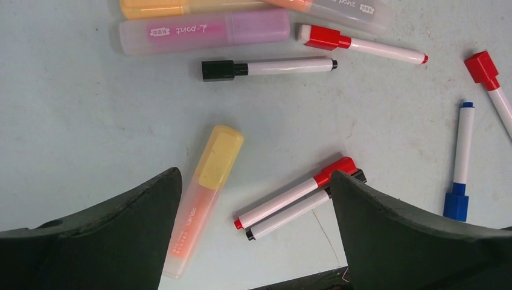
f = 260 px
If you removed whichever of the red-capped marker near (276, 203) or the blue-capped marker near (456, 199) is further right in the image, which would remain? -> the red-capped marker
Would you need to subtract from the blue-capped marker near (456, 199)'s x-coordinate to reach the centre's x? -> yes
